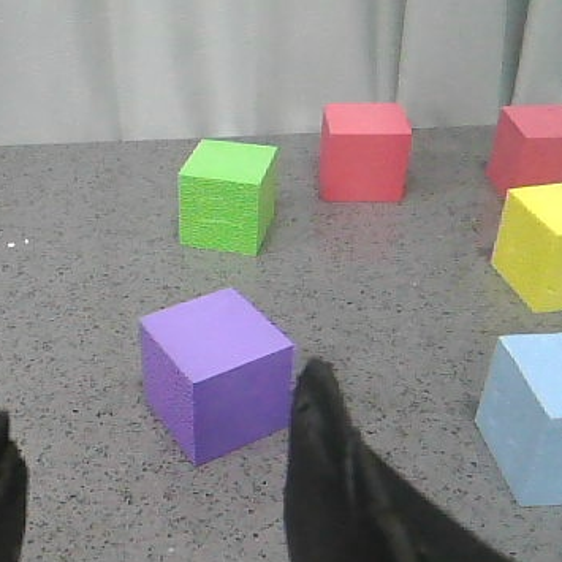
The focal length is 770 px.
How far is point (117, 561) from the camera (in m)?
0.364
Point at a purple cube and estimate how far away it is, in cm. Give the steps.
Pixel: (219, 363)
Endpoints: (190, 302), (250, 441)
Size in pixels = sqrt((250 - 190)^2 + (441 - 302)^2) = 151 px
Actual size: about 8.1 cm
Distance = focal length * actual size / size in pixels = 770 * 8.1 / 151 = 41.3 cm
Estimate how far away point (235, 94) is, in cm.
72.4
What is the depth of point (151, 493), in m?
0.395
